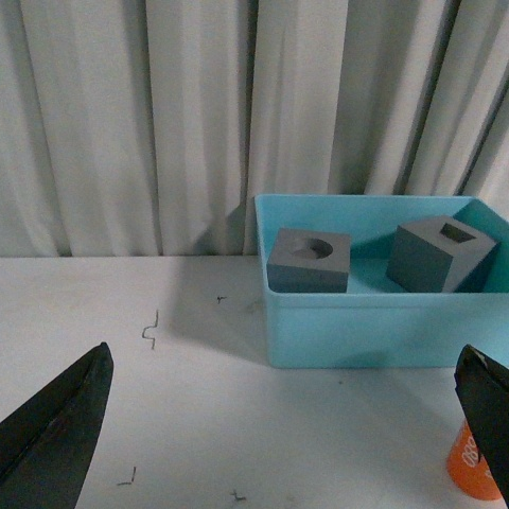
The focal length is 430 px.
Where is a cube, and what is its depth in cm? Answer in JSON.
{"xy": [309, 262], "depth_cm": 45.6}
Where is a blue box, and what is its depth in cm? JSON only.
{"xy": [372, 326], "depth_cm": 40.6}
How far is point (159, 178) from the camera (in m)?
0.557
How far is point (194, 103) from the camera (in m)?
0.503
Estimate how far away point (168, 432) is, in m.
0.379
